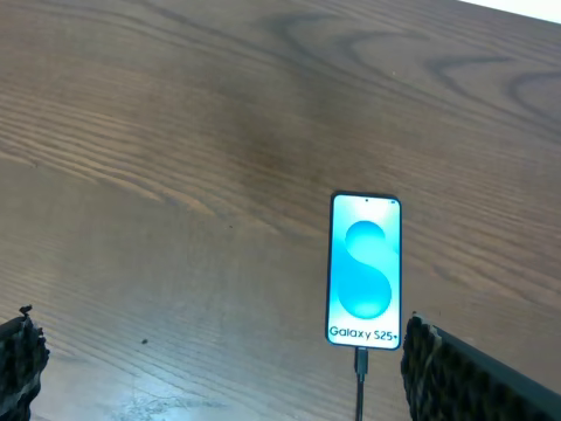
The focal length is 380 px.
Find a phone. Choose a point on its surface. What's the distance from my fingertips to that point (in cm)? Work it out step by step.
Where the fingertips would meet: at (223, 345), depth ≈ 9.5 cm
Phone: at (362, 309), depth ≈ 38.8 cm
Forward = object depth - fingertip depth = 38.8 - 9.5 = 29.3 cm
Right of the fingertips ≈ 14.0 cm
Down from the fingertips ≈ 6.7 cm
Straight-line distance = sqrt(forward^2 + right^2 + down^2) = sqrt(29.3^2 + 14.0^2 + 6.7^2) = 33.2 cm
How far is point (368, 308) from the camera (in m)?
0.388
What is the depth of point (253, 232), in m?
0.414
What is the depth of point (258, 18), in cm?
47.1
